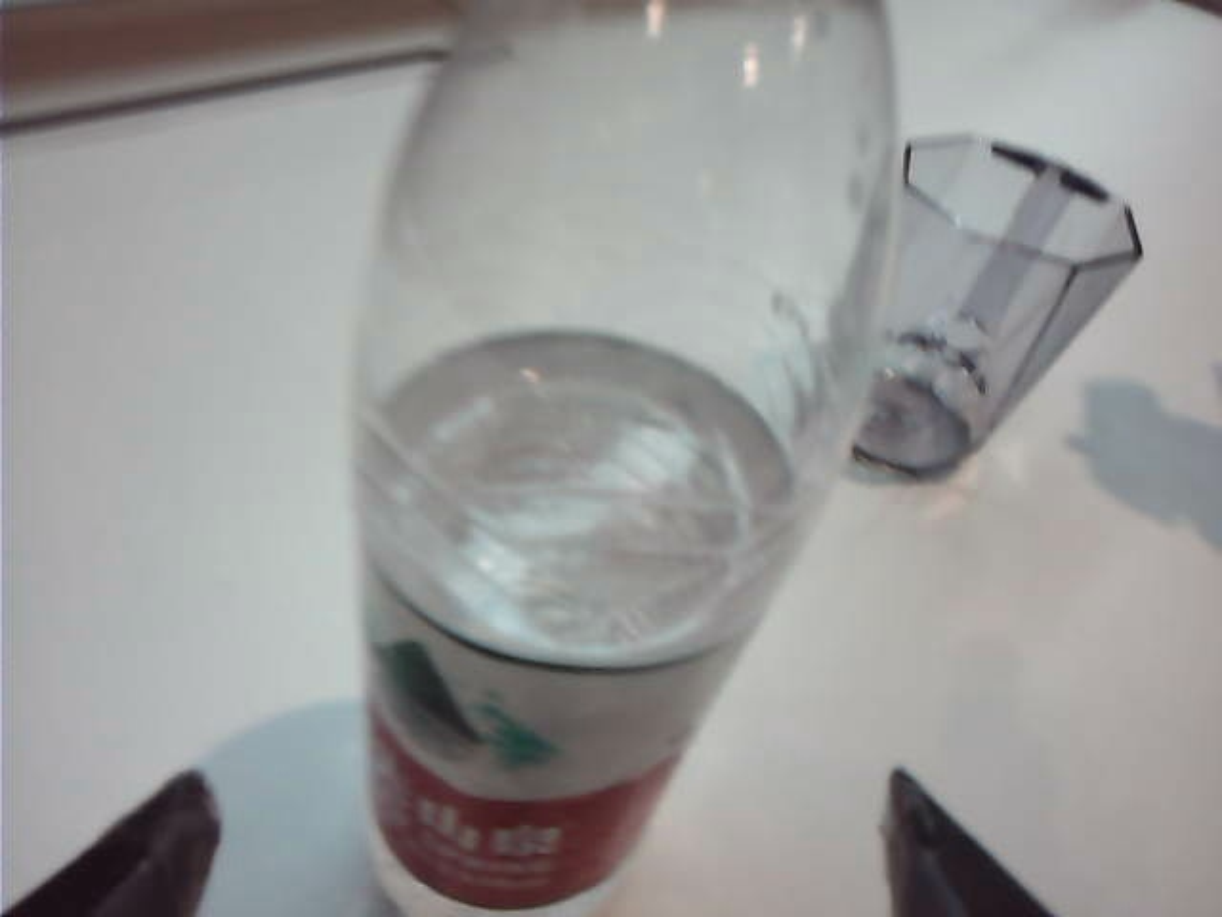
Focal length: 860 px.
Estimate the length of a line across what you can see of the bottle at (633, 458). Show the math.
True size ≈ 17.6 cm
Edges: (356, 458), (841, 458)
Size in the image = 841 − 356 = 485 px
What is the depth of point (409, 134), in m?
0.45
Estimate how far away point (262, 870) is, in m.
0.20
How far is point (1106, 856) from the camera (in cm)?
23.4
